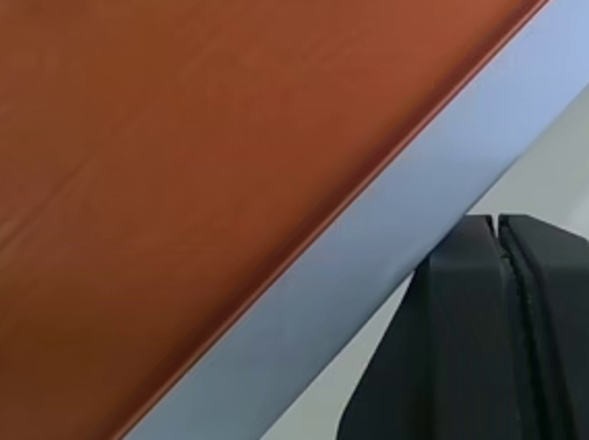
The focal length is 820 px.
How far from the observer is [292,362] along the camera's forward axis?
0.084m

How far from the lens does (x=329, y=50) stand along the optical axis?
0.092 m

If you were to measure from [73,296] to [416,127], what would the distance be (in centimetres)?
4.0

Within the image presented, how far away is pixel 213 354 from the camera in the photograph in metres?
0.082

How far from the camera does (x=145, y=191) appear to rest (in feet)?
0.298

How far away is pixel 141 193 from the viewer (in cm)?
9.1

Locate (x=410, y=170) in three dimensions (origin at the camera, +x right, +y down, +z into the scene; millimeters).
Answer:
(12, -5, 84)

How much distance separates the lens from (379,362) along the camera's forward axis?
76 millimetres

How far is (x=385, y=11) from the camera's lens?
9.3 centimetres

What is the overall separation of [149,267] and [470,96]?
39mm

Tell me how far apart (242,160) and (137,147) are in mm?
11

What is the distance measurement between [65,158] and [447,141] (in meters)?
0.040

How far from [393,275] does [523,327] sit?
1.5 centimetres

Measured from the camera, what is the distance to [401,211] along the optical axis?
84mm

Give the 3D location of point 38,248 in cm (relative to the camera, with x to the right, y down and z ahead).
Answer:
(-2.6, 0.3, 9.0)

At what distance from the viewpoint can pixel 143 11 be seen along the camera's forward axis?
0.092 metres

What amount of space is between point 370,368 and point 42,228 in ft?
0.125

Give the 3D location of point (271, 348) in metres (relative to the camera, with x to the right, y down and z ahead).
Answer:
(-0.002, 0.013, 0.083)
